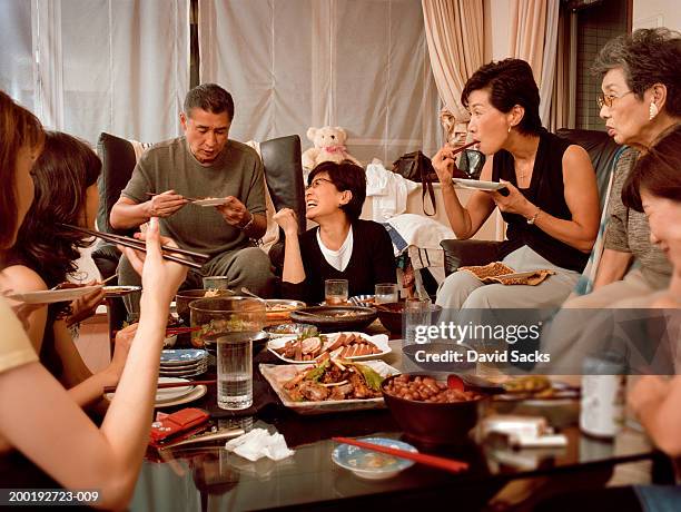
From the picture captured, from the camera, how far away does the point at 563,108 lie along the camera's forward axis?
3.76 metres

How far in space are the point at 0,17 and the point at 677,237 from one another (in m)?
3.54

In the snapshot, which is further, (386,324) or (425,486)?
(386,324)

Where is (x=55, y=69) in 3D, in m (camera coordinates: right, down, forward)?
(-1.50, -0.98, 3.28)

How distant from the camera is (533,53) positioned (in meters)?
3.59

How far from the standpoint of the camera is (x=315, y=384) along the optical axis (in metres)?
0.83

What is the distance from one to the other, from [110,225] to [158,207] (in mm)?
462

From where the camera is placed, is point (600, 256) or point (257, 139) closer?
point (600, 256)

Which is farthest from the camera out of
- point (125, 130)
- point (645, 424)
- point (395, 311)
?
point (125, 130)

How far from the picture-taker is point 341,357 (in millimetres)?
992

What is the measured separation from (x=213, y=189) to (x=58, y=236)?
153 cm

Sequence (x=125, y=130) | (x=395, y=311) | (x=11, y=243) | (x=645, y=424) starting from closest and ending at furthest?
(x=645, y=424), (x=11, y=243), (x=395, y=311), (x=125, y=130)

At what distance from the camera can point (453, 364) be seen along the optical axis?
2.19ft

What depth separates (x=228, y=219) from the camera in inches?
84.3

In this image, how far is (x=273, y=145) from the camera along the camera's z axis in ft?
8.79

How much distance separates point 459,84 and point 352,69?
0.66m

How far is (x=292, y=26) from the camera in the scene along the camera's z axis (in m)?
3.66

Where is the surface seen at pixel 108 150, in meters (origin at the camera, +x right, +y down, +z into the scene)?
(-0.88, -0.40, 2.38)

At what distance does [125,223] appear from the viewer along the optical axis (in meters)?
2.13

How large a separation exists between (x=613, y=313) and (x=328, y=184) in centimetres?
137

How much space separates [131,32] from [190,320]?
8.95 feet

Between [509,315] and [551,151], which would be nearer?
[509,315]

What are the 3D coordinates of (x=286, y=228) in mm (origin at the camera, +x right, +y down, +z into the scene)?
(-159, -80, 1842)
